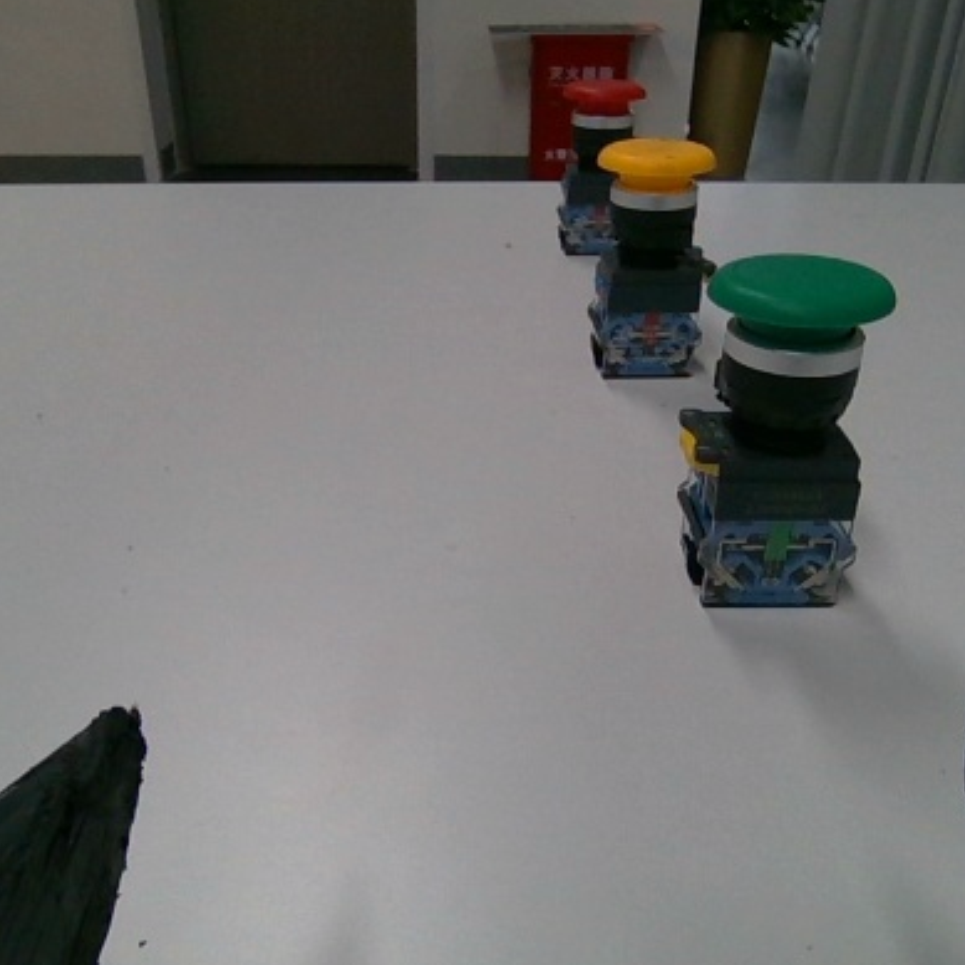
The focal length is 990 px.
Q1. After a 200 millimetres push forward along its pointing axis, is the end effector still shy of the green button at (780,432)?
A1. no

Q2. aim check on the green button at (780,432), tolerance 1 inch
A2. no

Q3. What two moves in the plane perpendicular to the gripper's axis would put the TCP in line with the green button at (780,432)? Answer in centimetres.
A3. 6.3 centimetres right, then 2.3 centimetres down

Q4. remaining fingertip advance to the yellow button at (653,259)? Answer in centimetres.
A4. 25.9 centimetres

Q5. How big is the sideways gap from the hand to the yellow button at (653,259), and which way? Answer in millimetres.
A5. 58 millimetres right

